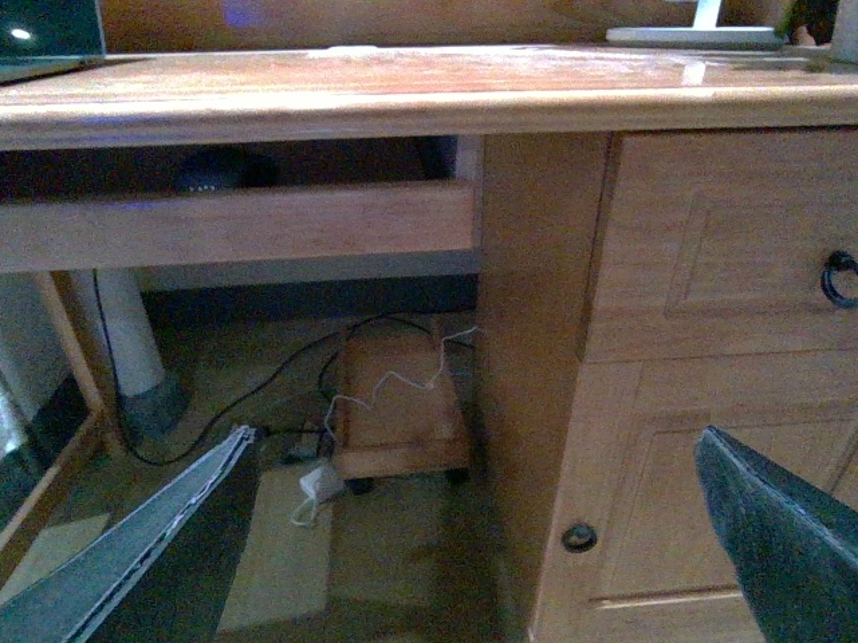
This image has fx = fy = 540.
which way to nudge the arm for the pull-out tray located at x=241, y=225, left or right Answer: Left.
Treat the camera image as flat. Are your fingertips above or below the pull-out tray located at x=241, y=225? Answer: Below.
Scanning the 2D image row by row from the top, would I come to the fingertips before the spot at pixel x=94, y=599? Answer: Yep.
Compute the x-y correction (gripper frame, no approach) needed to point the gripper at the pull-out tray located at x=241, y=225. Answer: 137 millimetres to the left / 52 millimetres down.
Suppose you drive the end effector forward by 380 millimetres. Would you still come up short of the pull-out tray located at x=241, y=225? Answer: Nope.
